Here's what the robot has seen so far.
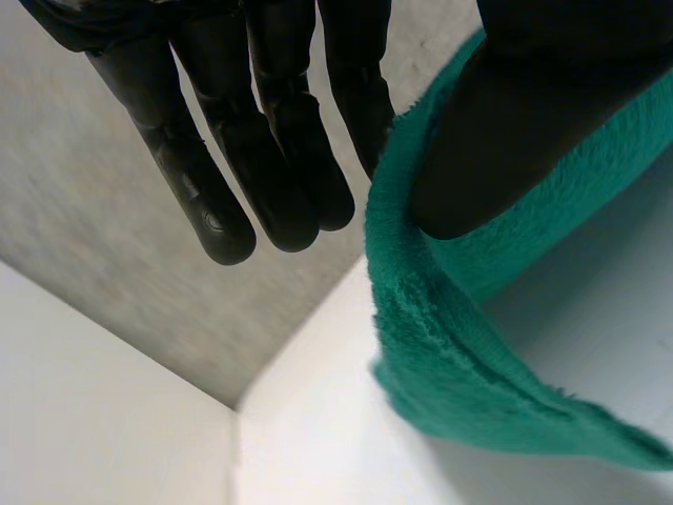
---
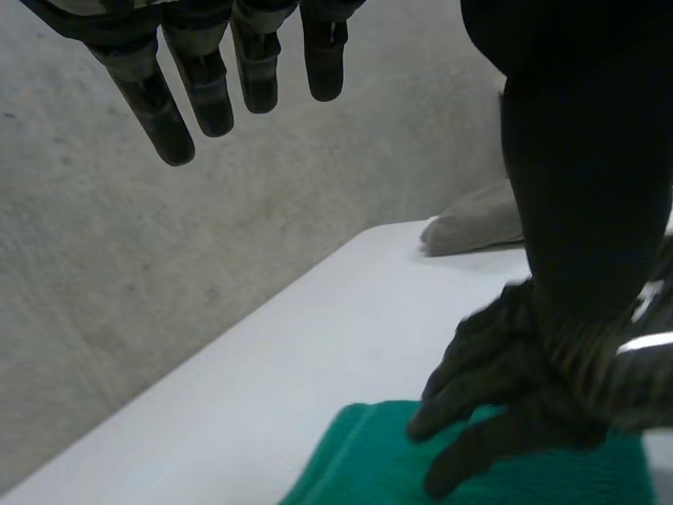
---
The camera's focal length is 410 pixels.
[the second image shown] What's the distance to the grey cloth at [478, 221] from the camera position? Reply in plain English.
About 61.5 cm from the camera.
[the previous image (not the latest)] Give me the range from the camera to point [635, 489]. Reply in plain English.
The depth is 21.9 cm.
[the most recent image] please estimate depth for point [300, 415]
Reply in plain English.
Maybe 43.1 cm.
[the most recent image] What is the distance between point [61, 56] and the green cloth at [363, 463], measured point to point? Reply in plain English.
Somewhere around 65.7 cm.
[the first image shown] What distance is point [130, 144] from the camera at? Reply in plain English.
The depth is 62.5 cm.
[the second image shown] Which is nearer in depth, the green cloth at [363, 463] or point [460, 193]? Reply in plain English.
Going with the green cloth at [363, 463].
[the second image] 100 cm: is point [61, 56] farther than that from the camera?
nope
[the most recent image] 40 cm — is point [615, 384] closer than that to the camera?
yep
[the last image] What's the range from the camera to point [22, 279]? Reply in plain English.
The depth is 53.7 cm.
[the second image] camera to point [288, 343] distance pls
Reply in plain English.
Estimated at 59.5 cm.
